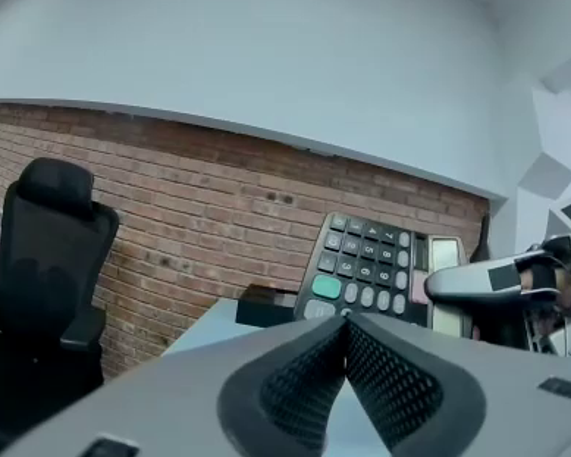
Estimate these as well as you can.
- What's the depth of the spot at (383, 213) in this frame?
- 0.883m.
- Tell me the distance between the spot at (411, 348) and the spot at (244, 296).
- 0.695m.
- Which object has the greater depth, the spot at (461, 169) or the spot at (411, 348)?
- The spot at (461, 169).
- Judging by depth only, is the spot at (420, 296) nearer to the viewer than the spot at (289, 44)?
- Yes.
- Given 0.46m, is the spot at (244, 296) nearer the camera than that?
- No.
